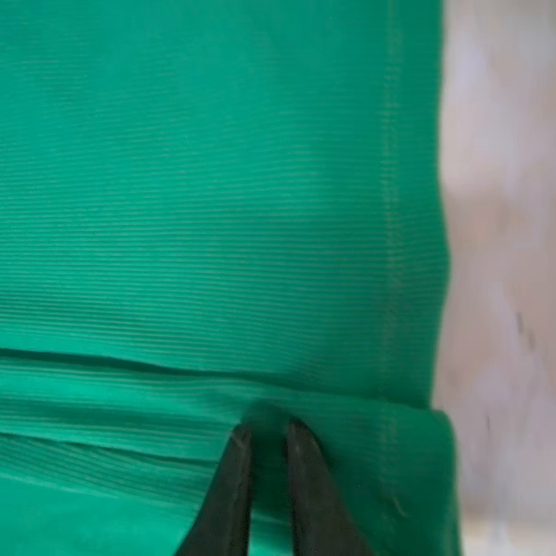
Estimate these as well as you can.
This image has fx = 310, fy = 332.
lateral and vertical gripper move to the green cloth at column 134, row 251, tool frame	left: 4.1 cm; up: 4.9 cm
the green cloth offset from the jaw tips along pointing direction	2.8 cm
